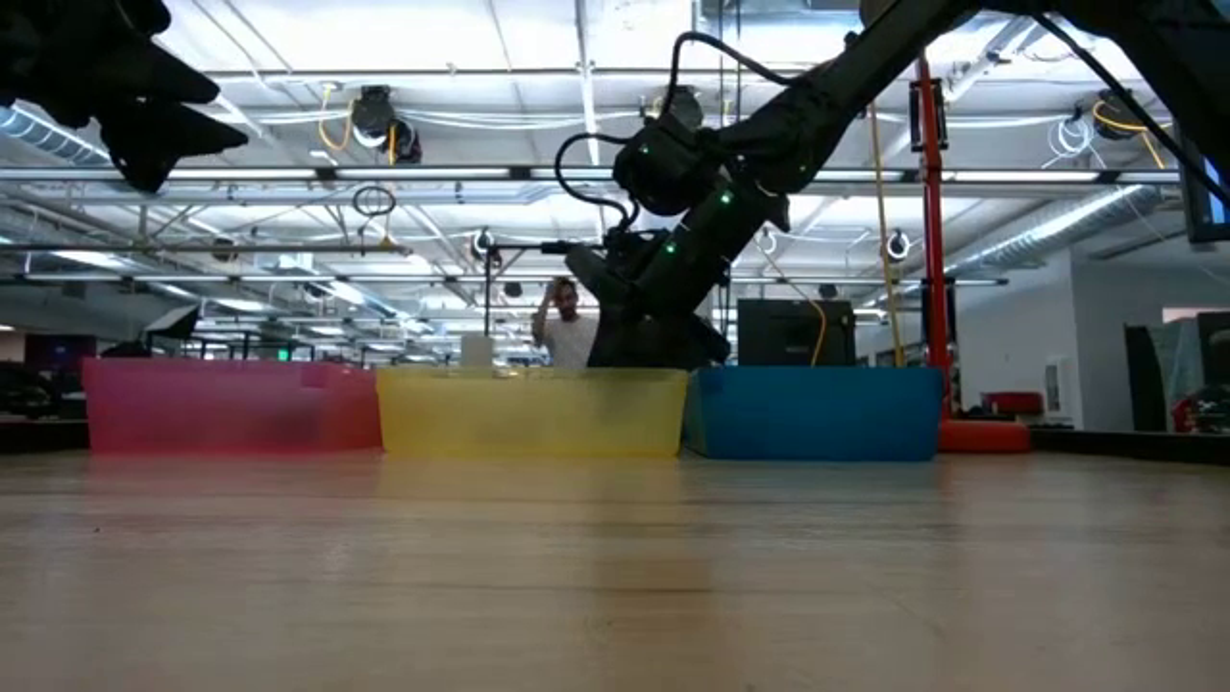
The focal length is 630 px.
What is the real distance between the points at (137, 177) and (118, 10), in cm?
12.2
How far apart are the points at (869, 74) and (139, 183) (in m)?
0.544
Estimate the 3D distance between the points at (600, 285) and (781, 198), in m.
0.161
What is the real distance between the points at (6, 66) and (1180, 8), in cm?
72.6
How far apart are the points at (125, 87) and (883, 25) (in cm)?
50.8
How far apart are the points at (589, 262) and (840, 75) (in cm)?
24.3
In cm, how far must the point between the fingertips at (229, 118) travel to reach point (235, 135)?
2.2
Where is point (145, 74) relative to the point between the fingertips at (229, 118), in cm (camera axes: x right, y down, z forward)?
-2.5, -1.2, -3.8
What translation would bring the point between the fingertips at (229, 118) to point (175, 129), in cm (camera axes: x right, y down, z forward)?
-4.7, 0.1, 1.8
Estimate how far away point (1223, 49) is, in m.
0.397
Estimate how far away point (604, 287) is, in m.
0.475
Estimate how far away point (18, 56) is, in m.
0.362
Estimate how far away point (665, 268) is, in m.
0.518
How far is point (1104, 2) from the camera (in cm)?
43.7
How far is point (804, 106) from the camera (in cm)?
48.2
